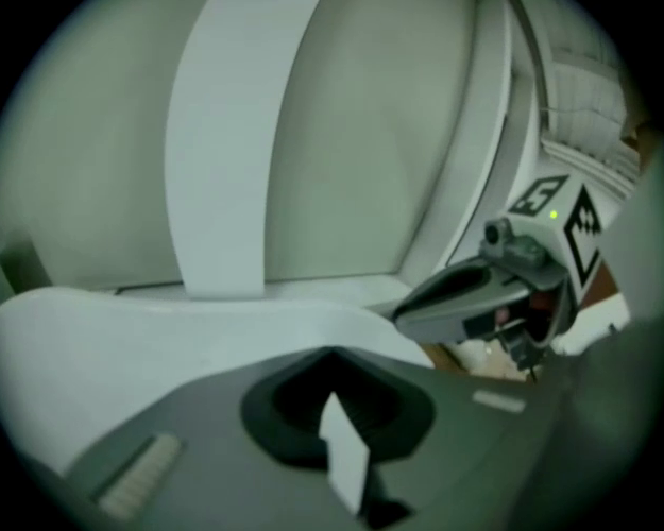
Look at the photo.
Measured from the camera, the farther of point column 218, row 312 and point column 312, row 203 is point column 312, row 203.
The depth of point column 257, row 177 is 264 mm.
From the camera's viewpoint, the farther of point column 397, row 190 and point column 302, row 209 is point column 397, row 190.
The camera depth at point column 288, row 286 is 630 mm.
The z-distance from the camera to point column 211, row 142 is 194 mm.
The direct distance between point column 257, row 177 and point column 218, row 312 works out to 313 mm.
